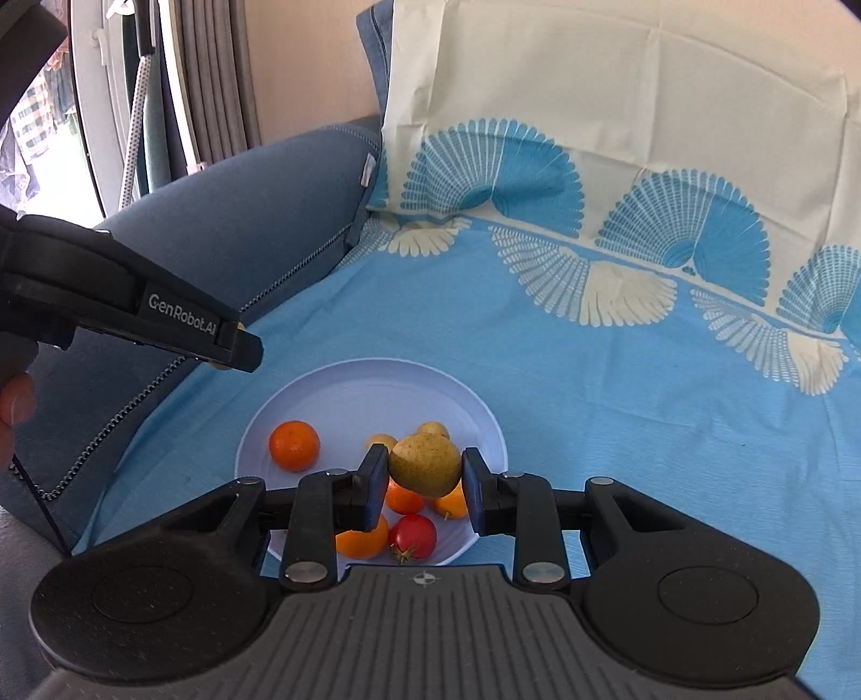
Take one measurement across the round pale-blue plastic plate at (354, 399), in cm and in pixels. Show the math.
True span ≈ 18.7 cm
Opposite edges: (246, 428), (491, 411)
Span in the image = √((491 − 246)² + (428 − 411)²) = 246 px
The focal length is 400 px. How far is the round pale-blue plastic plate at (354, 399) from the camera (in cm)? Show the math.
Distance from the camera = focal length × true span / span in the image = 400 × 18.7 / 246 = 30.4 cm
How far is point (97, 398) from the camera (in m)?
0.248
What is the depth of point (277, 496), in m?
0.090
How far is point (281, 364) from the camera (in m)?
0.375
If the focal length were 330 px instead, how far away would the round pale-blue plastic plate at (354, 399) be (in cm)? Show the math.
Distance from the camera = focal length × true span / span in the image = 330 × 18.7 / 246 = 25.1 cm
